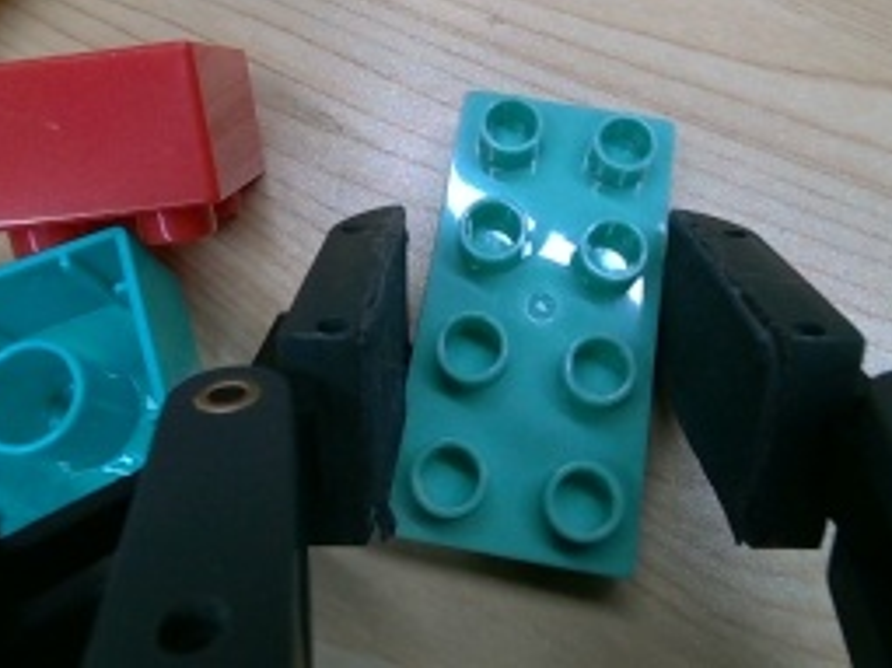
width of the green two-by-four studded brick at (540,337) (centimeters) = 2.9
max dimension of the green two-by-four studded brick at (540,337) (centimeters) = 5.7
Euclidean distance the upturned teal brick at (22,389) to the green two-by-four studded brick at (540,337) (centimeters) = 6.2
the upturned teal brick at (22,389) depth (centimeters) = 9.0
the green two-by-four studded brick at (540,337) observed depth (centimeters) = 9.3
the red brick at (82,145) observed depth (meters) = 0.087
